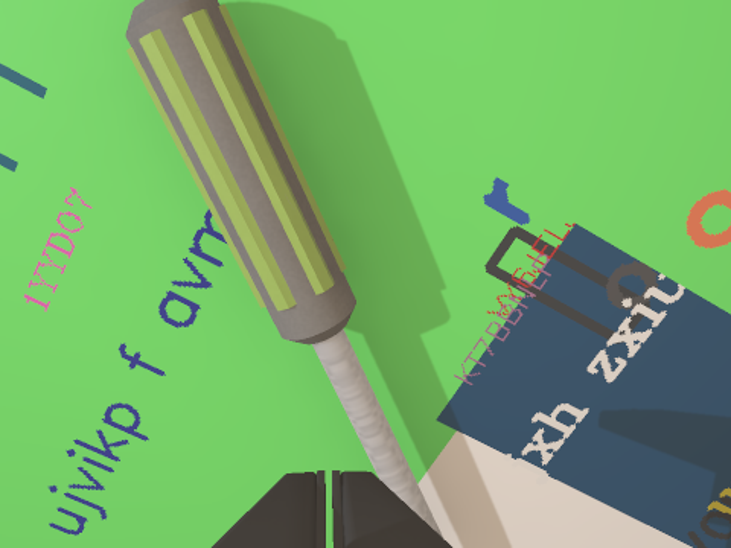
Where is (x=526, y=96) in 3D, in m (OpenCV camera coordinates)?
(0.030, -0.033, 0.120)

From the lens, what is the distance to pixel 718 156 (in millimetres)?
126

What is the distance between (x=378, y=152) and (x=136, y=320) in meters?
0.061

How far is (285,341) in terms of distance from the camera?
13.4cm

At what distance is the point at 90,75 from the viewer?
11.4cm

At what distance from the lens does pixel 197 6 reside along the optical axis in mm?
98

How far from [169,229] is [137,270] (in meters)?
0.011

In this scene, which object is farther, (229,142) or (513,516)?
(513,516)

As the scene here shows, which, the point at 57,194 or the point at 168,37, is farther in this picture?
the point at 57,194

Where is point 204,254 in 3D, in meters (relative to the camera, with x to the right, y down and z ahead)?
(-0.033, -0.004, 0.127)

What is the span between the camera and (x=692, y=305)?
136 millimetres

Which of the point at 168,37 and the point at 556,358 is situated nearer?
the point at 168,37

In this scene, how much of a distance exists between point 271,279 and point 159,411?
0.164 ft

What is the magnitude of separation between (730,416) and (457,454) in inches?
2.43

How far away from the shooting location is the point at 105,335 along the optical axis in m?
0.132

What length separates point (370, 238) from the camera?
0.128 metres

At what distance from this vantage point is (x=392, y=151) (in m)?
0.122
